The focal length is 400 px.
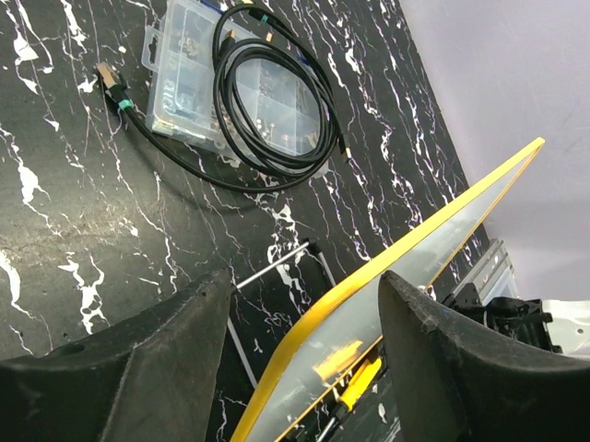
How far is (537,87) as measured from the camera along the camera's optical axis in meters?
0.694

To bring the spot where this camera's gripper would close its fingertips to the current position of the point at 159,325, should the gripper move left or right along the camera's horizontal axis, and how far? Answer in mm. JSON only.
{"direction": "left", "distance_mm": 33}

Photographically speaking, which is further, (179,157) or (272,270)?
(272,270)

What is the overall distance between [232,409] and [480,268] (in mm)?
576

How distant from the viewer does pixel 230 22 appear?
0.405 metres

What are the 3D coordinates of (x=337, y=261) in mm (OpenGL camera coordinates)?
(55, -52, -503)

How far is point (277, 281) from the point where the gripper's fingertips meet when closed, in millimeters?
290

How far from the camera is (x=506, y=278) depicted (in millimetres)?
823

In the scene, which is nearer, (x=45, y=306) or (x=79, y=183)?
(x=45, y=306)

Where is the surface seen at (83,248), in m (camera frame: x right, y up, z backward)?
(-0.166, -0.021, -0.317)

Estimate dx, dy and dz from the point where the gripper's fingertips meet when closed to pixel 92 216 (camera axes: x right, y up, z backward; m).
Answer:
(-0.166, 0.022, -0.178)

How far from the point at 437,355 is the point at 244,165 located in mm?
378

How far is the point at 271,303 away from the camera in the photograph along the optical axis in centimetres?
42.3

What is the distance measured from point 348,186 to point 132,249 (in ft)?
0.996

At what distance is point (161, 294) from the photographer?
35.0cm

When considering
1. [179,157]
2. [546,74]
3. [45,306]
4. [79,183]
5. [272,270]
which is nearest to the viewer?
[45,306]

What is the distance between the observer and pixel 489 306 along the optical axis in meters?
0.599

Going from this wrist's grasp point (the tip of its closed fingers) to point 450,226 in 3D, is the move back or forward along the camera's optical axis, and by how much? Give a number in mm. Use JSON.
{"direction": "forward", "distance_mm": 91}

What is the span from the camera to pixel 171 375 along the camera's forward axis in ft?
0.276

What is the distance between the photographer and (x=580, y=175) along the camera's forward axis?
69.2cm

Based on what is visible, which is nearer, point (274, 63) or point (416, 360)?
point (416, 360)

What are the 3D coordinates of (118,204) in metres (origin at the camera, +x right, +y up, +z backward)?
(-0.149, 0.014, -0.342)

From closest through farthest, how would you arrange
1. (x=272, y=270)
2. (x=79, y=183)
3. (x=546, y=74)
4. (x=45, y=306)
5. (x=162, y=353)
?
(x=162, y=353)
(x=45, y=306)
(x=79, y=183)
(x=272, y=270)
(x=546, y=74)

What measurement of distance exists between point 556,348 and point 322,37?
54.4 centimetres

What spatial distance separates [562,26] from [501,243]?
1.371 feet

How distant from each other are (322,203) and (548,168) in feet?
1.627

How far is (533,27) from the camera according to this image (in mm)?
672
